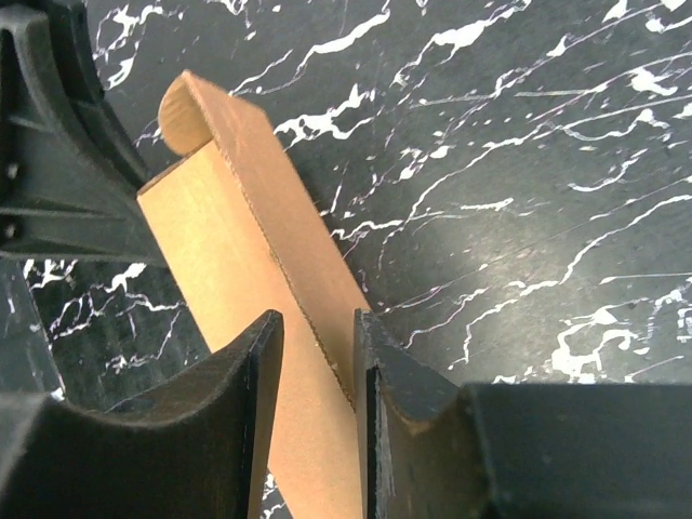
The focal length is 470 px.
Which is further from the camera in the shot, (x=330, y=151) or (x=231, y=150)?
(x=330, y=151)

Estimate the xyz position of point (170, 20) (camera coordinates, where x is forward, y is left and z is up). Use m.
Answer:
(0.320, 0.121, 0.165)

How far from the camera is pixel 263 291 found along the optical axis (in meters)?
0.19

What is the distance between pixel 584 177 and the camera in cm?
25.1

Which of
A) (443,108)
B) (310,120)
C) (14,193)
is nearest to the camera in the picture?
(14,193)

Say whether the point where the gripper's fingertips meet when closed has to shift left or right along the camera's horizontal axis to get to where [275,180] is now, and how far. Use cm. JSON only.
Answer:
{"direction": "left", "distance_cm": 2.0}

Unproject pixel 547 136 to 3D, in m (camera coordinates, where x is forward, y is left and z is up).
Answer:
(0.256, -0.110, 0.067)

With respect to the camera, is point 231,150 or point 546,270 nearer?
point 231,150

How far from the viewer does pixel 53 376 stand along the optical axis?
0.34 metres

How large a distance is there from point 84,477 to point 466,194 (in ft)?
0.82

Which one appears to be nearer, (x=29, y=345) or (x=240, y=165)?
(x=240, y=165)

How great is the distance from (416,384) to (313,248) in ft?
0.41

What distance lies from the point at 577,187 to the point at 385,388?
21.5cm

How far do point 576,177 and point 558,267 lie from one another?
4.9 cm

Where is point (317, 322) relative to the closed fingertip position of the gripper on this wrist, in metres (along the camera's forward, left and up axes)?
(0.025, 0.001, -0.004)

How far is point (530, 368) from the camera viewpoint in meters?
0.25

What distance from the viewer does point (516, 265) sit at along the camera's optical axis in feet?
0.84

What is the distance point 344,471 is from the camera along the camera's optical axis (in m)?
0.18

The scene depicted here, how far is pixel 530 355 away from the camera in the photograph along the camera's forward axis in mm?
253

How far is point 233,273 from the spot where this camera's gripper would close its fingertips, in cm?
6.2

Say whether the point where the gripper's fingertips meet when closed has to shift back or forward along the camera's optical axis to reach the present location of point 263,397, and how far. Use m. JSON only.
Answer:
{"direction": "back", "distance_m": 0.044}

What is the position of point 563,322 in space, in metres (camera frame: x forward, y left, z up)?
(0.250, -0.116, -0.034)

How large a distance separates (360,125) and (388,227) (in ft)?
0.21

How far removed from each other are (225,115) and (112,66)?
21.0 centimetres

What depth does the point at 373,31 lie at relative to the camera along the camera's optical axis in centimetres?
28.4

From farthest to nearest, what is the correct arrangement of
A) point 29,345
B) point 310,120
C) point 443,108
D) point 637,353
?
point 29,345 → point 310,120 → point 443,108 → point 637,353

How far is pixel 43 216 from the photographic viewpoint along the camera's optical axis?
0.681 ft
